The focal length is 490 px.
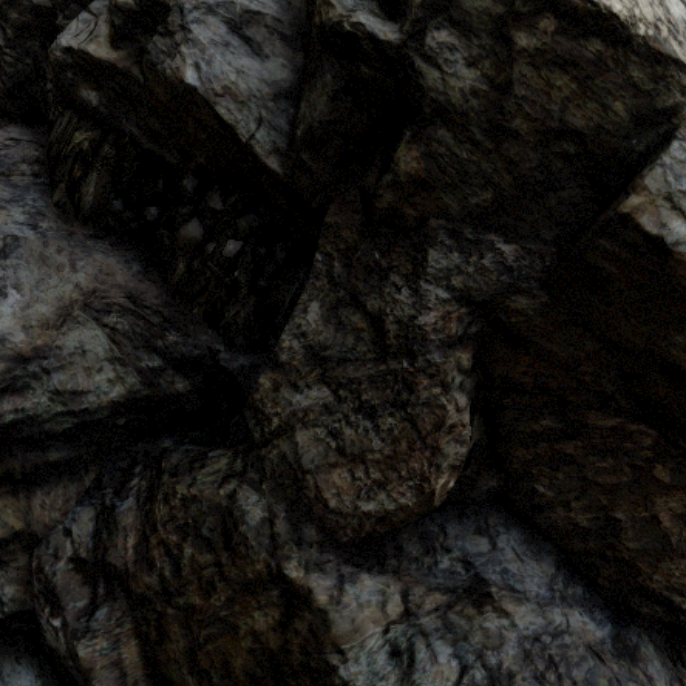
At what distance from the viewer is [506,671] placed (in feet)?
8.07

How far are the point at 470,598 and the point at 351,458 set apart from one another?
2.87ft

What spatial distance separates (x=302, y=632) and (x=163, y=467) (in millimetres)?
1273

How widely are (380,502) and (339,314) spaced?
0.99 m

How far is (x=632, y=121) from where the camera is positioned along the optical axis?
215 cm

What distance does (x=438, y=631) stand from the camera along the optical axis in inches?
96.4

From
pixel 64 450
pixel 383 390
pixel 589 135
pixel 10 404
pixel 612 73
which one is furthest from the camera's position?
pixel 64 450

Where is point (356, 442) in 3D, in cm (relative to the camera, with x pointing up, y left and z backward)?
(-49, -5, -261)

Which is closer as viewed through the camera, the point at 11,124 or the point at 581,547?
the point at 581,547

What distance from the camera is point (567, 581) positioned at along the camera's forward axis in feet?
10.2

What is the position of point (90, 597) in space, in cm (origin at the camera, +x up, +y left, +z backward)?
(-138, 141, -278)

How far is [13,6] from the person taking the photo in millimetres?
4047

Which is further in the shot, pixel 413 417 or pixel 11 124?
pixel 11 124

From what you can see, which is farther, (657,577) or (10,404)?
(657,577)

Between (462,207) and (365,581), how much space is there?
72.1 inches

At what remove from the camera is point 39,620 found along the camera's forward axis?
2.83 meters

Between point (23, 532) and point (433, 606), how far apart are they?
233 centimetres

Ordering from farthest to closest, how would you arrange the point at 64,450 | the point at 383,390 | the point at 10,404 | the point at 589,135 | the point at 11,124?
the point at 11,124, the point at 64,450, the point at 10,404, the point at 383,390, the point at 589,135

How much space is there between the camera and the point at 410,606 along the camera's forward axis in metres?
2.47

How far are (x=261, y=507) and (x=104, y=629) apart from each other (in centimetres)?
112

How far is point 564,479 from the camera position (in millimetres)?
2990

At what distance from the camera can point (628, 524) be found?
3000 mm

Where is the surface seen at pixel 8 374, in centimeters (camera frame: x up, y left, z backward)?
(-19, 201, -282)
